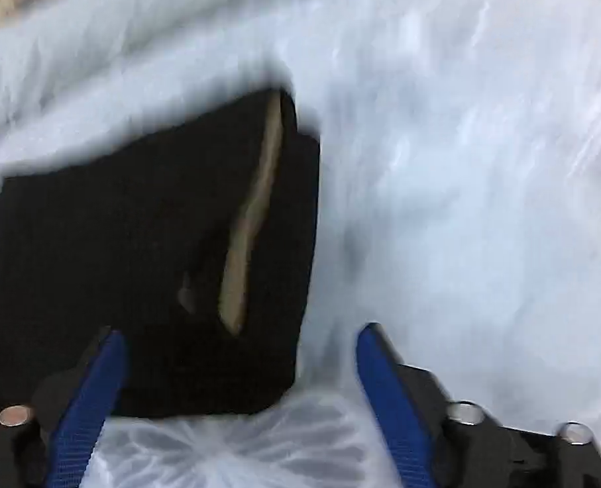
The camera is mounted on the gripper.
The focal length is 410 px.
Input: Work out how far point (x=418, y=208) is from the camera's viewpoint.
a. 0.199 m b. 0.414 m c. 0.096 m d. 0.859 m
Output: a
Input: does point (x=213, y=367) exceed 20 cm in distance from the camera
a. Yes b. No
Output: b
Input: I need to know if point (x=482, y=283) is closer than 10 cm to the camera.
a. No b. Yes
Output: a
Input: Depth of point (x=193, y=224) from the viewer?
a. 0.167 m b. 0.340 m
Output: a
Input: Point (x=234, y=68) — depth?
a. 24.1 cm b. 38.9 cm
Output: b
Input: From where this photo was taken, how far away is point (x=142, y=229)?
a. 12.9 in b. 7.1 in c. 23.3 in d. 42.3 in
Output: b
